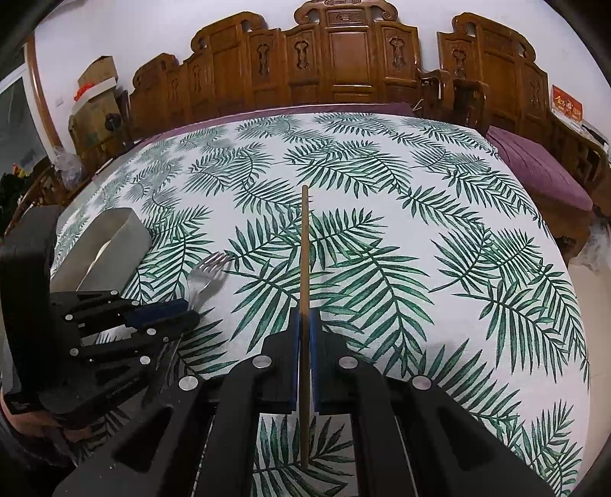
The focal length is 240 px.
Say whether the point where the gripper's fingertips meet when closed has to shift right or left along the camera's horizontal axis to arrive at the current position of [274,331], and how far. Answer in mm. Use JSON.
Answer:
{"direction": "left", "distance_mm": 24}

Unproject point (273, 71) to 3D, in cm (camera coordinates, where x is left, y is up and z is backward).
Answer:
(16.2, 99.7, -96.0)

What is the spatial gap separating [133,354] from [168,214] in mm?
249

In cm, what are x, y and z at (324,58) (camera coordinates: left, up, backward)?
(-10.1, 99.7, -86.1)

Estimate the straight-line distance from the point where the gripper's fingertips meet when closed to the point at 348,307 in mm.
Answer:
58

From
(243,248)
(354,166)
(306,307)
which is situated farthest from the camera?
(354,166)

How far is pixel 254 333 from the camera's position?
0.173m

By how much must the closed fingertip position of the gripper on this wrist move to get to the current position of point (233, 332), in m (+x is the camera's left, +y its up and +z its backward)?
(0.058, -0.023, -0.045)

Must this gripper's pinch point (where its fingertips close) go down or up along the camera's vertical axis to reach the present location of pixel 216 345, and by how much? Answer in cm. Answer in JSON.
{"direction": "down", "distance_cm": 3.3}

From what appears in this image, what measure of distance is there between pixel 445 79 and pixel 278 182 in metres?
0.572

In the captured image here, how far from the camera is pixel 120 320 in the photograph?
0.143m

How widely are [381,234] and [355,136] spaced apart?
26.7 cm

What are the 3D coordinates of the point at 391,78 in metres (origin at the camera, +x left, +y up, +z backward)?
(-0.418, 0.861, -0.829)

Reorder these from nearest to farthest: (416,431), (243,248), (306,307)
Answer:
(416,431), (306,307), (243,248)

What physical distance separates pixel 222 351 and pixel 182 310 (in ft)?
0.166

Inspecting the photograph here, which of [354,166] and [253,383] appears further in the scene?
[354,166]

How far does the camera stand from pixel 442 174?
28.1cm

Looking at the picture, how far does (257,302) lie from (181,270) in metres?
0.102

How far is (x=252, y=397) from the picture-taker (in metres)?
0.063

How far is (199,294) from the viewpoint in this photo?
0.203 meters

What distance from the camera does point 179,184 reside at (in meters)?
0.368

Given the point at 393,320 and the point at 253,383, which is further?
the point at 393,320

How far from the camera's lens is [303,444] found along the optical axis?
93 millimetres

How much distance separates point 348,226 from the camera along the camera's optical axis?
0.232 meters

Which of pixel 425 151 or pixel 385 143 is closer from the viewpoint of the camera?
pixel 425 151

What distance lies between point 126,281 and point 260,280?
17.8 cm

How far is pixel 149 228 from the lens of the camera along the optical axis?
0.293 metres
